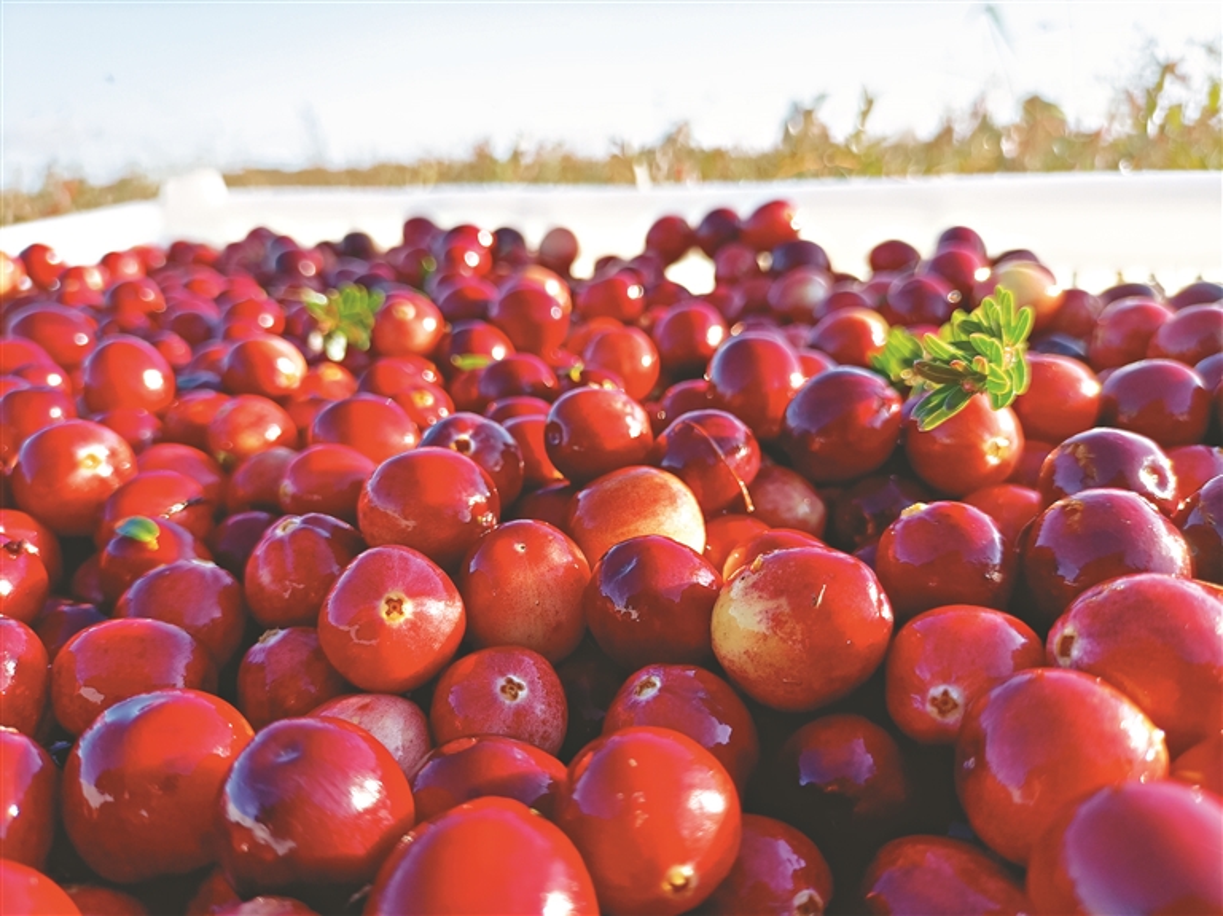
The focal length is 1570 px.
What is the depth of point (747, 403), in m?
0.220
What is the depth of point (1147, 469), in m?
0.191
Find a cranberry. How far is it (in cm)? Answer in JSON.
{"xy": [1047, 752], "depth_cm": 13.9}
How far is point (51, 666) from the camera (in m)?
0.176
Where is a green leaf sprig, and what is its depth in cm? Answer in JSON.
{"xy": [962, 359], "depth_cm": 20.0}
